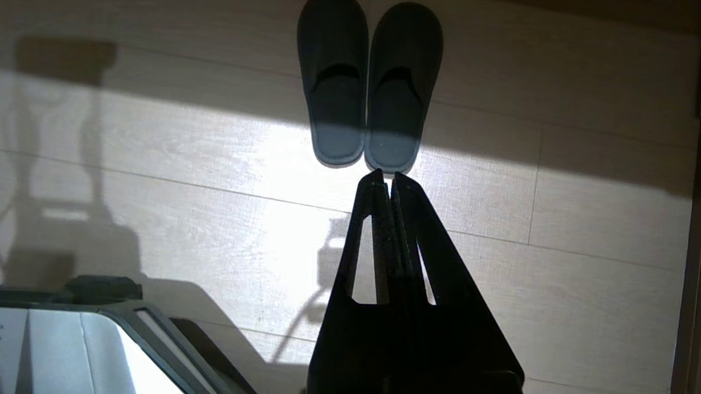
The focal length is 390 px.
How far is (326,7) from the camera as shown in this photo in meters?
0.593

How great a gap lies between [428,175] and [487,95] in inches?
6.28

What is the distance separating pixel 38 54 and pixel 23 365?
504mm

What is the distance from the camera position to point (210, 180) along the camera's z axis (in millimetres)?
597

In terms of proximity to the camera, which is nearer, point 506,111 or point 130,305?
point 130,305

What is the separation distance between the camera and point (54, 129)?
1.980 feet

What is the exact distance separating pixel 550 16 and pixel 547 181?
10.66 inches

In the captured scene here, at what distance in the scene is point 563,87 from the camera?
2.002 ft

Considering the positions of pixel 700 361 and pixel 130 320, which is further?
pixel 700 361

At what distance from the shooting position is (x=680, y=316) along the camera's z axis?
1.887 ft

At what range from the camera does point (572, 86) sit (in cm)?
61.0

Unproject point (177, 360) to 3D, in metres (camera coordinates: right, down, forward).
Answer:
(-0.160, 0.152, 0.364)

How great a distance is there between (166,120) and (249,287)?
28.7 centimetres

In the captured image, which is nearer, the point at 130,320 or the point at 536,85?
the point at 130,320

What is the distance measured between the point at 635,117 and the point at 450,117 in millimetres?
297

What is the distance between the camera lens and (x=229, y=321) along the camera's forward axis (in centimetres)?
57.7

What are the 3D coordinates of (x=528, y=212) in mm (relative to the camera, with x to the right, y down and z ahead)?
(272, 24, 591)

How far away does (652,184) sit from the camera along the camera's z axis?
1.950 ft

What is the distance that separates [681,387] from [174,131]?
0.848 metres

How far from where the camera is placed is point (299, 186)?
59.6 centimetres

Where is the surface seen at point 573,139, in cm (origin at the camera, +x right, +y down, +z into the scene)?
(35.0, -9.0, 60.2)
